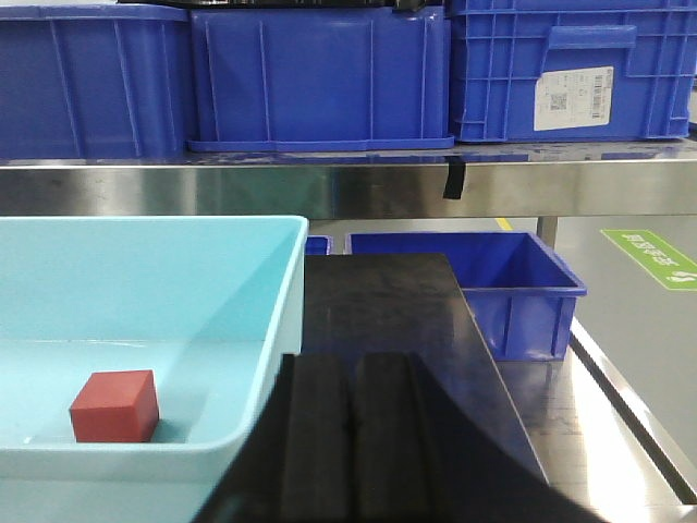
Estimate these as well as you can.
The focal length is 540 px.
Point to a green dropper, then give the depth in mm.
I don't see the green dropper anywhere in the frame.
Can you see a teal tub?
Yep.
